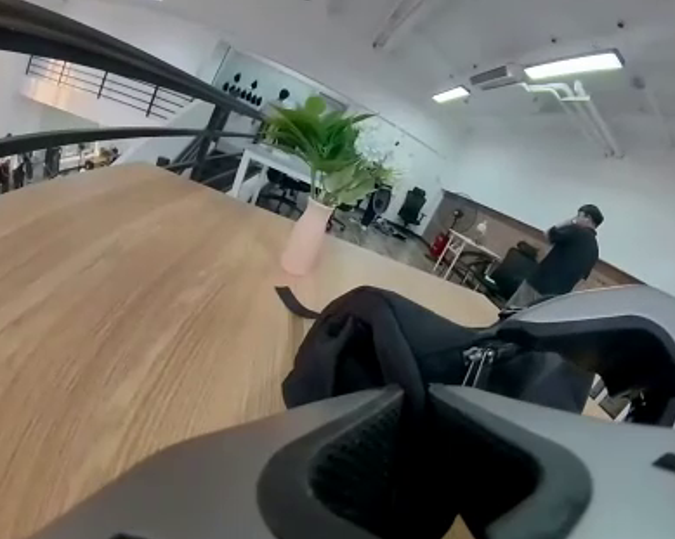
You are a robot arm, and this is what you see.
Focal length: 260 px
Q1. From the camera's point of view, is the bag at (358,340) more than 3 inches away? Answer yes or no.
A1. Yes

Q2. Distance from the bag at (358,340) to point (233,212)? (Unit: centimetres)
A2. ~54.7 centimetres

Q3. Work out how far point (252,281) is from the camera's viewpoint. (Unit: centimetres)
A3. ~38.8 centimetres

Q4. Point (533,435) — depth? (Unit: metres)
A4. ~0.049 metres

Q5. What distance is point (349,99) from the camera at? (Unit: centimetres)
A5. ~485.3 centimetres

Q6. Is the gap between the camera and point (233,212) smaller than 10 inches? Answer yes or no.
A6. No

